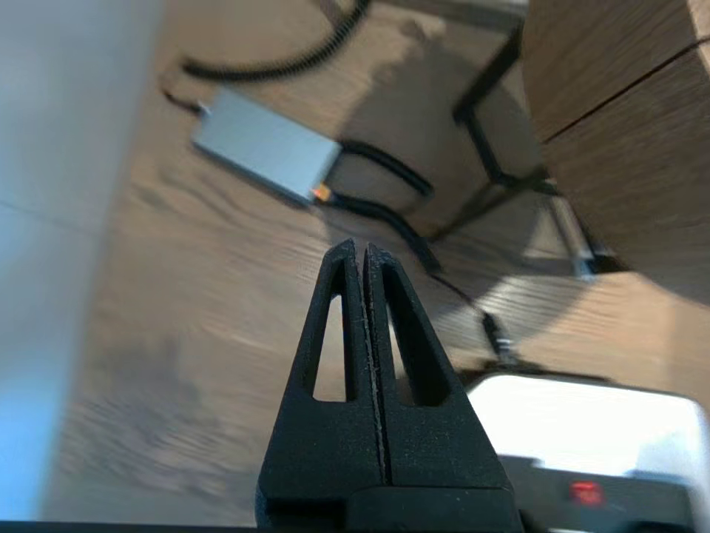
Q1. I need to know: is the surface at (564,511) nearer the camera than the surface at (619,81) is?
A1. nope

Q2. Tell me how far into the scene the surface at (620,399) sits, measured from the camera. [mm] Digits only.
A2. 591

Q3. What's the depth to the surface at (458,145) in mm? Digits only.
A3. 879

Q4. Compute the depth of the surface at (502,128) in camera coordinates. [mm] Digits only.
A4. 892

